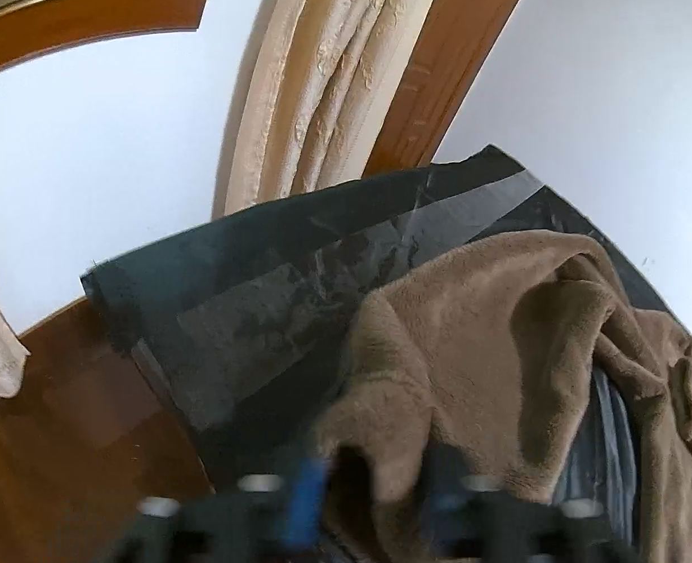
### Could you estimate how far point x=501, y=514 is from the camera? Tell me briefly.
Depth: 0.057 m.

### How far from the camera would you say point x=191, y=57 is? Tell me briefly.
Roughly 0.605 m from the viewpoint.

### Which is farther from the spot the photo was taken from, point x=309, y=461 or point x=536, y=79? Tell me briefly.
Point x=536, y=79 is further.

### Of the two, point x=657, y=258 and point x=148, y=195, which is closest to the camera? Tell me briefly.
Point x=148, y=195 is nearer the lens.

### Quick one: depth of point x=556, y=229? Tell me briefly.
It's roughly 0.396 m from the lens.

